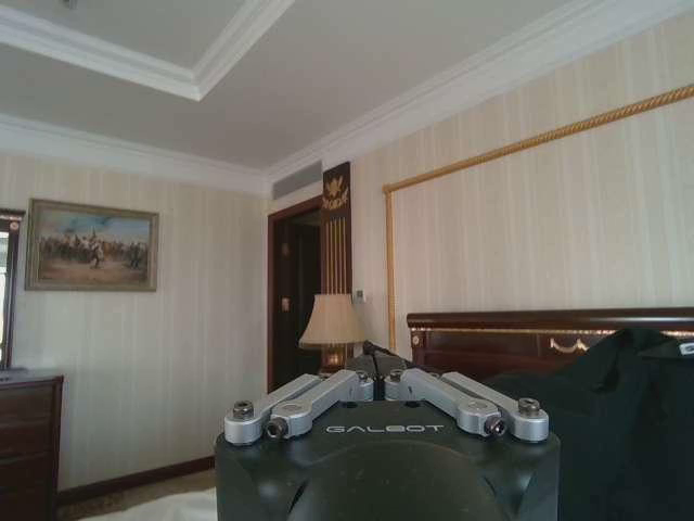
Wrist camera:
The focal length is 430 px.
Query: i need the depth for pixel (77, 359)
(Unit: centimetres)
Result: 272.9 cm
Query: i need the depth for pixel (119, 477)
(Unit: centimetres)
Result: 281.2 cm
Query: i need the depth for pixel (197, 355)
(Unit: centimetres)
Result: 322.1 cm
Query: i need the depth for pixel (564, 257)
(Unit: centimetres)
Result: 176.7 cm
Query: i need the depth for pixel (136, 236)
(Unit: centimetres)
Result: 301.3 cm
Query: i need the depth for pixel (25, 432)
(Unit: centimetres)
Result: 218.8 cm
